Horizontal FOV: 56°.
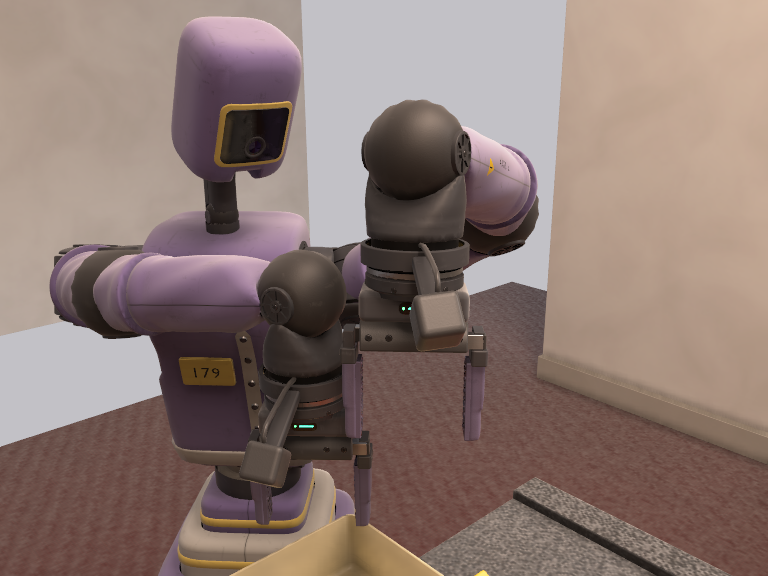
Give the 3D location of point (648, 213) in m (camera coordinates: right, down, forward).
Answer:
(0.857, -0.241, 2.324)

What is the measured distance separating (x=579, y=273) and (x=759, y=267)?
61.5cm

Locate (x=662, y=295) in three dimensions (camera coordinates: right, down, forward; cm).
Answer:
(91.2, 2.5, 234.8)

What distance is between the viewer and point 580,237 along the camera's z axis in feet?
8.31

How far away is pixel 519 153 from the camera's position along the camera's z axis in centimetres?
57.3

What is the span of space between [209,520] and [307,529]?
133 mm

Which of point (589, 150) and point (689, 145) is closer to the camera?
point (689, 145)

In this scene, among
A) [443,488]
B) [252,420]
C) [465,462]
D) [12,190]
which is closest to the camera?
[252,420]

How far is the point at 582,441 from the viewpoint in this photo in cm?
231.5

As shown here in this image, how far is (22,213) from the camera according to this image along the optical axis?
3.17 metres

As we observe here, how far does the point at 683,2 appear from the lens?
6.906 feet

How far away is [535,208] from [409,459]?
1694mm

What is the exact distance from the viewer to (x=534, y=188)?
0.57 m

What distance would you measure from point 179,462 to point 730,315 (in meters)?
1.75

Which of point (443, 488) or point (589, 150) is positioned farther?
point (589, 150)

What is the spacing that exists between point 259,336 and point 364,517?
0.31m

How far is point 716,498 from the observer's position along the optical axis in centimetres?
201.3

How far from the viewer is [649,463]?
86.13 inches

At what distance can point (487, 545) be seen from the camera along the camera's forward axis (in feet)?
2.33

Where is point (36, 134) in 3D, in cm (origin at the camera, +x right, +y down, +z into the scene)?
(-152.1, -67.2, 314.0)

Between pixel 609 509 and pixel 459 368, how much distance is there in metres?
0.99

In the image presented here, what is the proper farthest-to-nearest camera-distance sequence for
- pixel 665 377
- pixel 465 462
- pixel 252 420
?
pixel 665 377, pixel 465 462, pixel 252 420

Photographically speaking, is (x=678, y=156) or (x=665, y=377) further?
(x=665, y=377)
